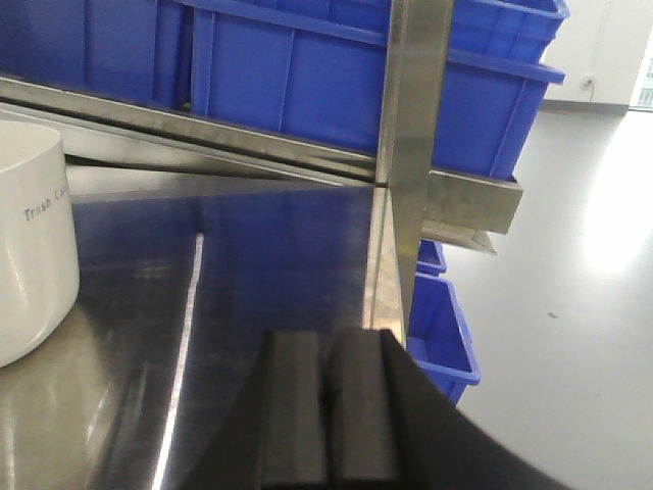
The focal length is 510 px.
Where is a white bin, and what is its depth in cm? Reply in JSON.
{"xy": [31, 256], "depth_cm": 29.0}
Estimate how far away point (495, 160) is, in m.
0.640
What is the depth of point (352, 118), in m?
0.635
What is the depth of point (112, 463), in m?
0.241
